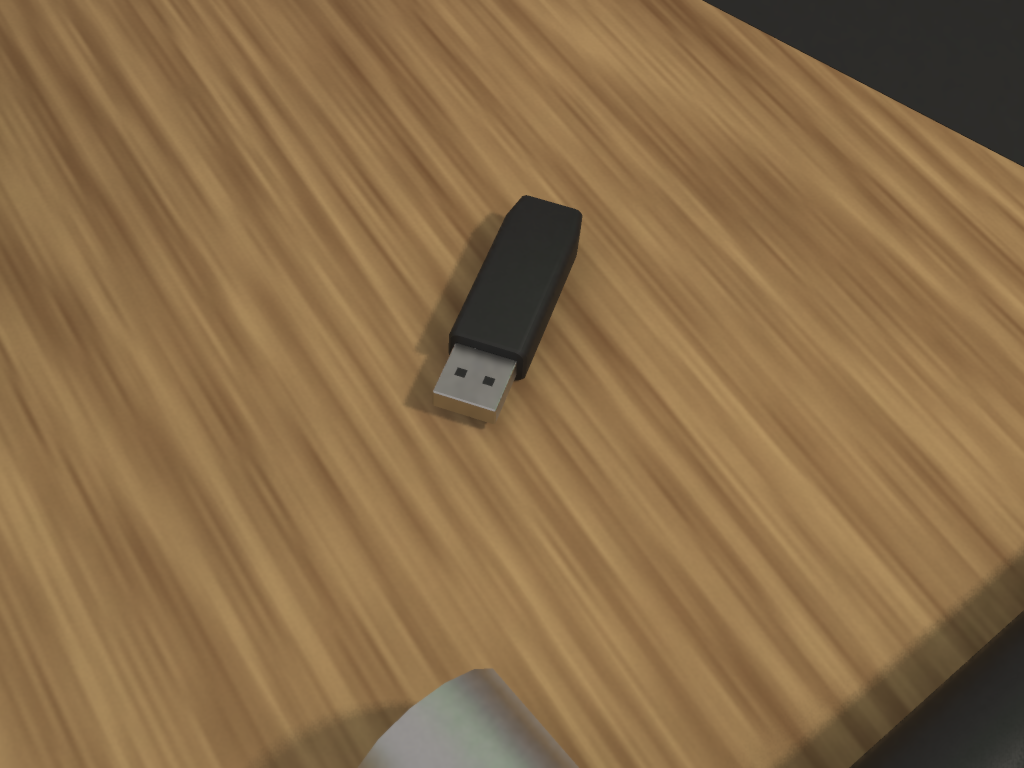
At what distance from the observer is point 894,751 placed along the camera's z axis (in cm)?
19.8

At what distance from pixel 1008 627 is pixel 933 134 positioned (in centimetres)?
12.8

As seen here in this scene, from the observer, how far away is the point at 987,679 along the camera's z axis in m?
0.20

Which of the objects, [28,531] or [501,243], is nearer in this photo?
[28,531]

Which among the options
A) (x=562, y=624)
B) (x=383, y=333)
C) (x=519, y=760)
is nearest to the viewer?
(x=519, y=760)

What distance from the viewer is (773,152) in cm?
29.8

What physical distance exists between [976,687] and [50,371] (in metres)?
0.17

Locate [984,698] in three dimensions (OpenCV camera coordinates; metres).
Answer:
(0.068, 0.045, 0.201)

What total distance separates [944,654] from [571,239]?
101mm

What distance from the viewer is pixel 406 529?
0.24 meters

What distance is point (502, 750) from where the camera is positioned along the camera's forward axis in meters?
0.19

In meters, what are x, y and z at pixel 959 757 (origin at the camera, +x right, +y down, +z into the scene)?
(0.062, 0.051, 0.194)

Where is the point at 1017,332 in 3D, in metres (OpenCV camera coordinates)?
(0.098, -0.010, 0.272)

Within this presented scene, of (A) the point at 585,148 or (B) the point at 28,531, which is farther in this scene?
(A) the point at 585,148

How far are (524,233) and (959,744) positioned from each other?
0.405 ft

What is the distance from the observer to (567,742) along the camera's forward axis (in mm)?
219

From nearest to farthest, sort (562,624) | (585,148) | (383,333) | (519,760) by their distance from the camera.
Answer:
(519,760) → (562,624) → (383,333) → (585,148)

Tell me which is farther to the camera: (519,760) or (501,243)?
(501,243)

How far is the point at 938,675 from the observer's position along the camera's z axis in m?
0.23

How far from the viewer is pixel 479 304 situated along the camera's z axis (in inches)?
10.16

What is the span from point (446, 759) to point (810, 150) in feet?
0.54

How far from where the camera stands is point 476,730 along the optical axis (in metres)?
0.19

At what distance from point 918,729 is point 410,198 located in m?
0.14
